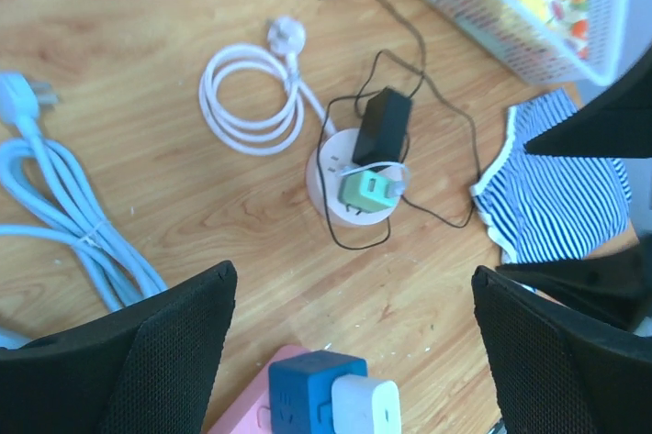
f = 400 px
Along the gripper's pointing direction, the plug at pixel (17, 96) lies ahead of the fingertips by 15.7 cm.
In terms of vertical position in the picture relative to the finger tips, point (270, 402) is further down.
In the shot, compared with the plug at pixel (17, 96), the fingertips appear lower.
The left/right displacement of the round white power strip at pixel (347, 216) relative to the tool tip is 0.8 cm to the left.
